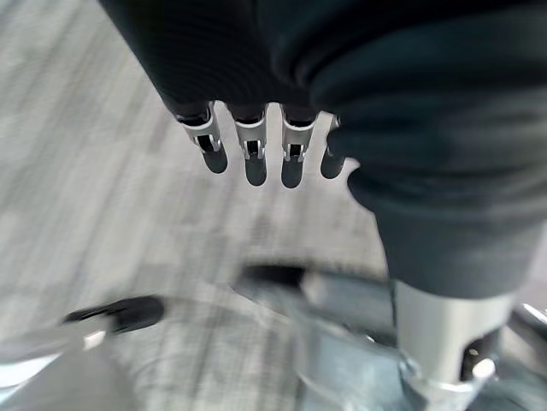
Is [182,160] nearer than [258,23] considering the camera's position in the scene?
No

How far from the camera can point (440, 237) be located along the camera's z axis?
61 mm

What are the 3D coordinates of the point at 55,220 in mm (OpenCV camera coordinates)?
(-430, 0, 514)

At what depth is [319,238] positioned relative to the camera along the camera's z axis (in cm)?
76.9

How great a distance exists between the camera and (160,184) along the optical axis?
60.1 centimetres

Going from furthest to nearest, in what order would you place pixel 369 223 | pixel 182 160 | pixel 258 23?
pixel 369 223 > pixel 182 160 > pixel 258 23

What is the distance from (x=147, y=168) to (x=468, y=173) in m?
0.643

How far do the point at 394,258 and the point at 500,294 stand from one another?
0.080 ft

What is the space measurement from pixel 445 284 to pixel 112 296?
61.7 centimetres

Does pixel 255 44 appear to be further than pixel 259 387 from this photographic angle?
No

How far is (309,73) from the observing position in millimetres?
65

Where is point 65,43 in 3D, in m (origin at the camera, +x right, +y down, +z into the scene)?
(-0.446, -0.369, 0.553)

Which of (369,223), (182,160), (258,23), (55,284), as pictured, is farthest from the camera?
(369,223)

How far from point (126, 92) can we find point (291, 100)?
0.657 metres

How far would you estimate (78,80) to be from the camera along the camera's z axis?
1.826 feet

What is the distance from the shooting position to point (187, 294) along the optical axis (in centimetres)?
59.5

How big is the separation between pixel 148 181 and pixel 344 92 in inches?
24.18

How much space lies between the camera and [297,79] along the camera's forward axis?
69 mm

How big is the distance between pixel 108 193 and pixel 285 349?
21.60 inches

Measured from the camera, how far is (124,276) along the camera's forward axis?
55.0cm

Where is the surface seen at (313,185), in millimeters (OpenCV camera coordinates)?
(99, -103, 783)

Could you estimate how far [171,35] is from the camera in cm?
6.8

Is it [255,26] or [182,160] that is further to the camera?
[182,160]
